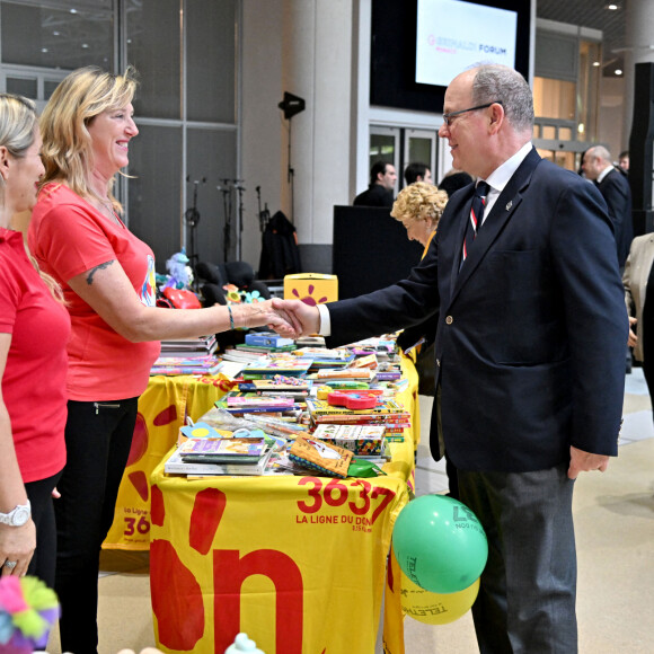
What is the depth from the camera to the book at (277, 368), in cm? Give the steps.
Edge pixels: (244, 368), (311, 365)
True span across the view ≈ 26.3 cm
Span in the image = √((311 - 244)² + (368 - 365)²) = 67 px
Focal length ≈ 810 px
Distance = focal length × true span / span in the image = 810 × 26.3 / 67 = 318.0 cm
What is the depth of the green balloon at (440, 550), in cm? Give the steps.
Edge pixels: (439, 494), (439, 594)
True span across the view ≈ 22.2 cm
Span in the image = 594 - 494 = 100 px
Distance = focal length × true span / span in the image = 810 × 22.2 / 100 = 179.8 cm
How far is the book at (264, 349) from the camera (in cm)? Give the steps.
Edge pixels: (233, 348), (296, 347)
True span across the view ≈ 28.9 cm
Span in the image = √((296 - 233)² + (348 - 347)²) = 63 px
Distance = focal length × true span / span in the image = 810 × 28.9 / 63 = 371.6 cm
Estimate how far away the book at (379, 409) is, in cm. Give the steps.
Edge pixels: (307, 408), (398, 403)
True span across the view ≈ 28.4 cm
Span in the image = √((398 - 307)² + (408 - 403)²) = 91 px
Distance = focal length × true span / span in the image = 810 × 28.4 / 91 = 252.8 cm
